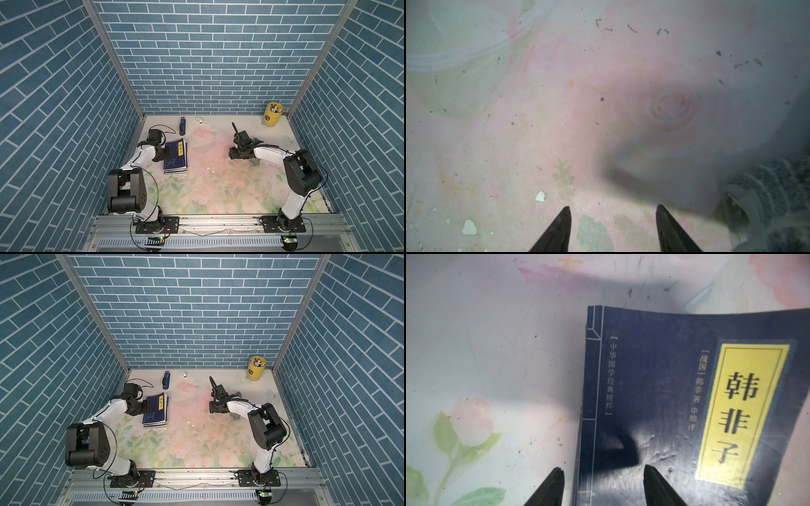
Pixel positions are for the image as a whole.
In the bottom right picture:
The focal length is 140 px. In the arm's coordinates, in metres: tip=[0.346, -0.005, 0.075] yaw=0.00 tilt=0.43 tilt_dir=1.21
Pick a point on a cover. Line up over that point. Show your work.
Cover: pixel (668, 396)
Going straight down, the gripper lands at: (601, 458)
Gap right in the image ≈ 0.048 m
Gap up in the image ≈ 0.045 m
Image right, in the arm's axes = (cos(yaw), sin(yaw)) = (cos(0.00), sin(0.00)) = (1.000, 0.000)
Image up, in the arm's axes = (-sin(yaw), cos(yaw)) = (0.000, 1.000)
Move = gap right × image right + gap up × image up = 0.048 × (1.000, 0.000) + 0.045 × (0.000, 1.000) = (0.048, 0.045) m
New position = tip + move = (0.346, -0.005) + (0.048, 0.045) = (0.394, 0.040) m
Length of the move = √(0.048² + 0.045²) = 0.066 m
Lined up before the move (within 0.02 m)? 0.066 ≥ 0.02, so no
